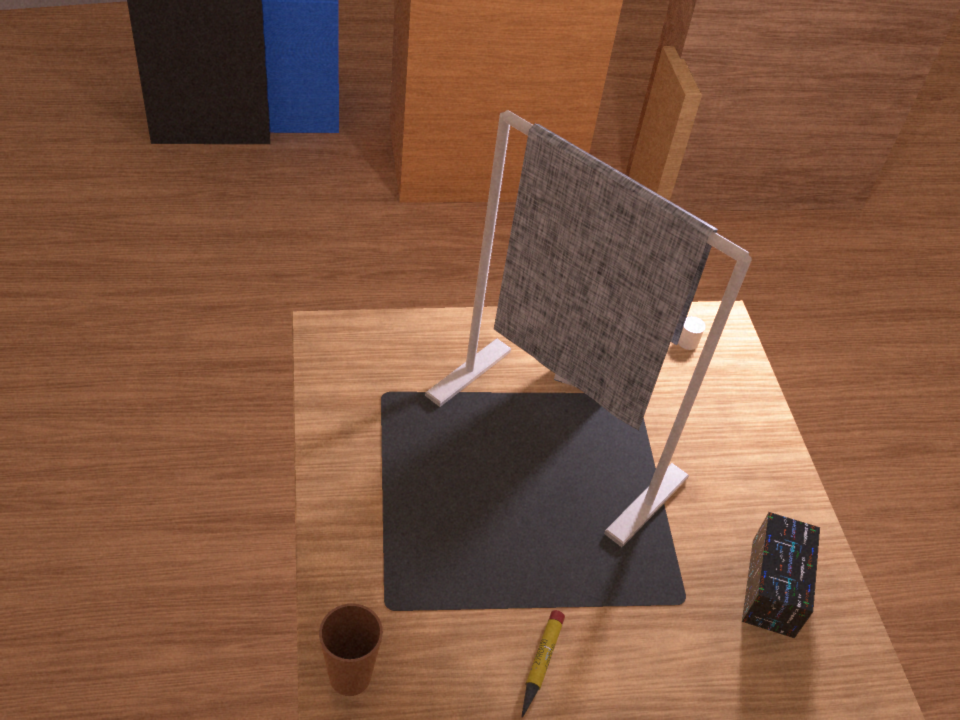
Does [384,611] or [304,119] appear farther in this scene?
[304,119]

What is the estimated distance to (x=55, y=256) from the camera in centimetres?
284.1

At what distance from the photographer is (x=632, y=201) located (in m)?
1.106

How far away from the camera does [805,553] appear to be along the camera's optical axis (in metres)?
1.281

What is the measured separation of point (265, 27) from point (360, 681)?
2.405 m

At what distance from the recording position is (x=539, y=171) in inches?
46.42

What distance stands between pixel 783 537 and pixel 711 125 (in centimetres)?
199.3

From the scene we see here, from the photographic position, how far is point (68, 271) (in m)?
2.807

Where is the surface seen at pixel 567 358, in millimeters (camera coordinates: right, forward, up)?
(115, 1317, 2)

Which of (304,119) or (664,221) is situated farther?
(304,119)

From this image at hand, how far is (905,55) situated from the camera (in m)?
2.934

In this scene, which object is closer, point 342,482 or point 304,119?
point 342,482

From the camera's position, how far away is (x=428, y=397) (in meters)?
1.478

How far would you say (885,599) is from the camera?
2.360m

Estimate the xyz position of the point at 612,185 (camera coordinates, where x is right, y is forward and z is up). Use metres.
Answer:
(0.147, 1.113, 0.193)

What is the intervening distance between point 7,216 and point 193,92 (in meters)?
0.662

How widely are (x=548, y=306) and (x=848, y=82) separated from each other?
82.82 inches
